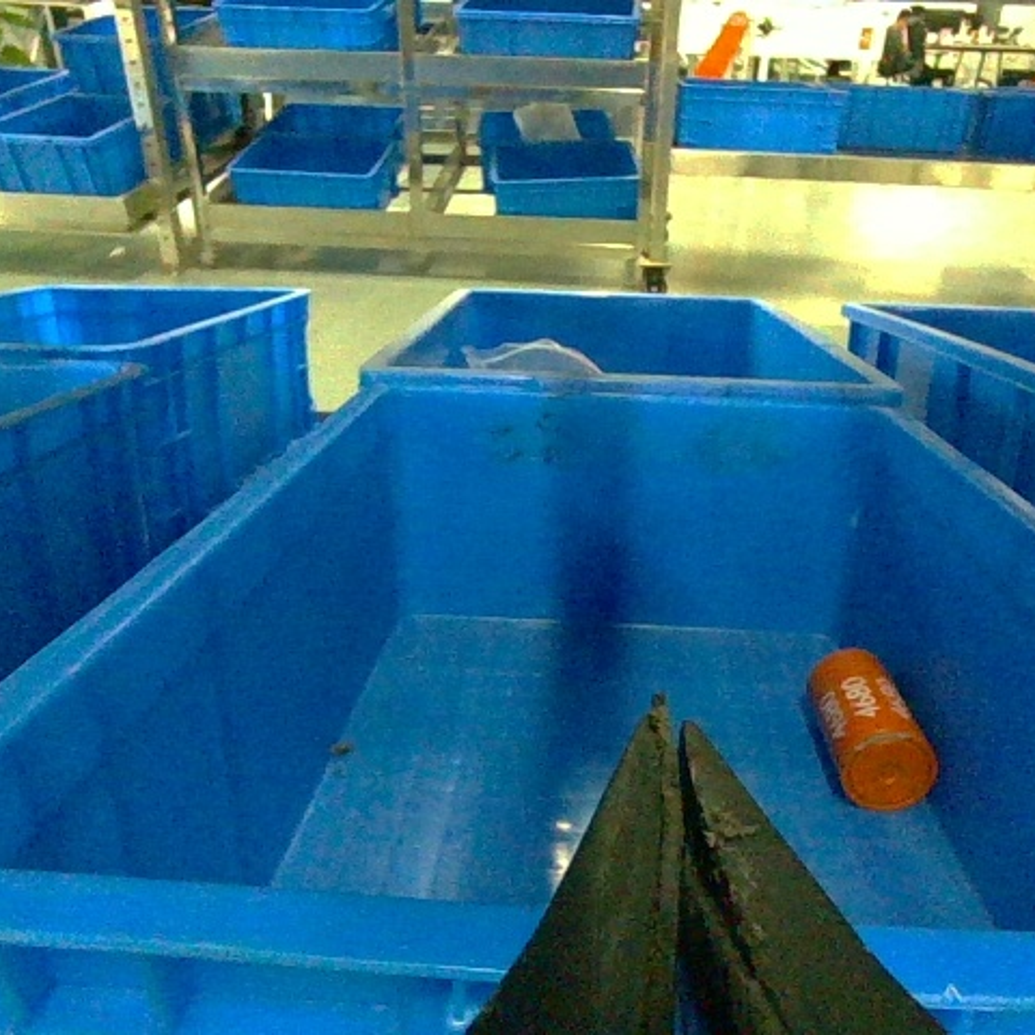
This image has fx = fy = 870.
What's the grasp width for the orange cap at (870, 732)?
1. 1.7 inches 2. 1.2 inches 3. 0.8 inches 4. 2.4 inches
1
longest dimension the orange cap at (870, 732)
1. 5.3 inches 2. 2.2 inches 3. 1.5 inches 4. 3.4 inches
4
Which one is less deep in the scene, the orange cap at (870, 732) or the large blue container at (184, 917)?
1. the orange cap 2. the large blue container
2
